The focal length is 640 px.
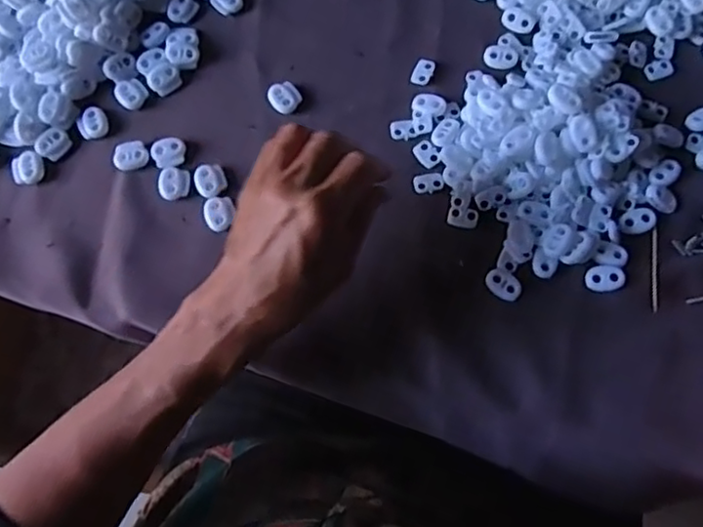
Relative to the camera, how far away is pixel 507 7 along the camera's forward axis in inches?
17.13

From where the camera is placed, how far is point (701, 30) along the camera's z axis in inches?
16.78

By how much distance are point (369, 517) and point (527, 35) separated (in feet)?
1.060

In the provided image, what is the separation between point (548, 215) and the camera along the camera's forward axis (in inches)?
15.28

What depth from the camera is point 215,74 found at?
0.436 metres

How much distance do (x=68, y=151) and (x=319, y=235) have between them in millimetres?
218

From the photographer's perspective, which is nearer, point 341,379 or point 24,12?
point 341,379

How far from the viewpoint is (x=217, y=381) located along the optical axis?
327 millimetres

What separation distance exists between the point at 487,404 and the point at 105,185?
11.01 inches

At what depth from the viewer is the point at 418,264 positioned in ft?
1.306

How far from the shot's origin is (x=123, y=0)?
0.434 m

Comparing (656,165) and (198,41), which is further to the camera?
(198,41)

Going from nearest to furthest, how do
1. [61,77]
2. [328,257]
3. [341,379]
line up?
[328,257], [341,379], [61,77]

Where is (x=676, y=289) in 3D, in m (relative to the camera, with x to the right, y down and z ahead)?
(0.195, 0.015, 0.380)

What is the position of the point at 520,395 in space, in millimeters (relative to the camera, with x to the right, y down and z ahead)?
(99, 77, 371)

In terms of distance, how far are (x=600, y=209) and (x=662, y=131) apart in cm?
6.9

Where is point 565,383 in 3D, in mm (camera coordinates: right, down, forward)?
(124, 69, 368)

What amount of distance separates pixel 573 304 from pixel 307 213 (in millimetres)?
179

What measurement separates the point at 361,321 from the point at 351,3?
0.740 ft

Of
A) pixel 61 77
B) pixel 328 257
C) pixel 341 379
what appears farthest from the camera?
pixel 61 77

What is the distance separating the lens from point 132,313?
0.396 m

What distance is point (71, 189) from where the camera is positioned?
422mm

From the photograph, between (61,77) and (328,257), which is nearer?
(328,257)
